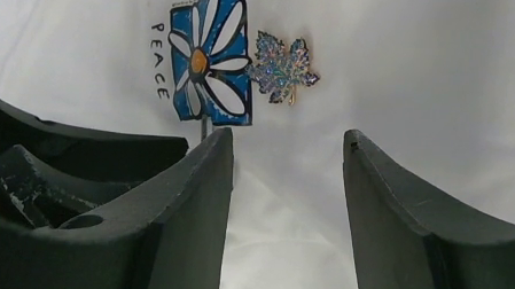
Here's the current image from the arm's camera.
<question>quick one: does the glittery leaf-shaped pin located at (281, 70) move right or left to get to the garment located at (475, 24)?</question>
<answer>right</answer>
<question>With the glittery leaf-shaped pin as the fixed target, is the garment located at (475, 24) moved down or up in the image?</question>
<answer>down</answer>
